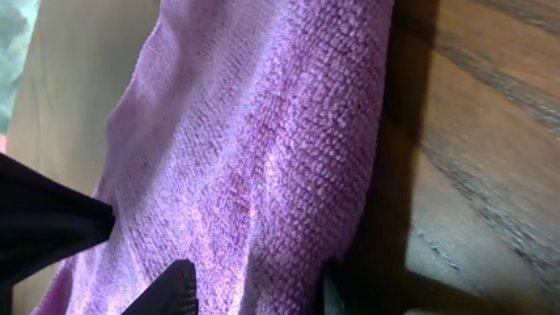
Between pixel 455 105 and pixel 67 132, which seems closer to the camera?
pixel 455 105

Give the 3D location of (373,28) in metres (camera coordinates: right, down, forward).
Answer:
(0.020, -0.028, 0.092)

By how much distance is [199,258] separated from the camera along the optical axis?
131mm

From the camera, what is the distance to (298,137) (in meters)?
0.096

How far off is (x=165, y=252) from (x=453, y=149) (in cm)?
10.8

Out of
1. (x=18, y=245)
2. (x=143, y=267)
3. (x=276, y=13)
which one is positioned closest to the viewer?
(x=276, y=13)

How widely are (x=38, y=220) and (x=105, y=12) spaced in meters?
0.198

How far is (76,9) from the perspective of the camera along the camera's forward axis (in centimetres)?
42.9

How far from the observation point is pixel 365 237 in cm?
9.7

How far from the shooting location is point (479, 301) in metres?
0.076

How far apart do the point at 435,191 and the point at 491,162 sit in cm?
1.2

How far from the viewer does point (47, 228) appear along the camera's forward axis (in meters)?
0.192

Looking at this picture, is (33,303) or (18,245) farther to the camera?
(33,303)

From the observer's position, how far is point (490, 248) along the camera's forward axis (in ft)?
0.251

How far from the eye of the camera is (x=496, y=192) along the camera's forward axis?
3.01 inches

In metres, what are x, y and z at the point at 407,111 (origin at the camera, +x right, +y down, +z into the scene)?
(0.027, -0.010, 0.093)

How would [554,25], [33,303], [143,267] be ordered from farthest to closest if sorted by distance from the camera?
[33,303] → [143,267] → [554,25]

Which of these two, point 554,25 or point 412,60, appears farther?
point 412,60

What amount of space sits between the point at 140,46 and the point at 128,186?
0.090m

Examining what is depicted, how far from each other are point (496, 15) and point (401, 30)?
0.070ft

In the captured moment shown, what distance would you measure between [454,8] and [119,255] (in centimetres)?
17.2

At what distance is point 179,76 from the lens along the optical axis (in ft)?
0.580

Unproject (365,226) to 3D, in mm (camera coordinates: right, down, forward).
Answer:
(19, 15, 98)
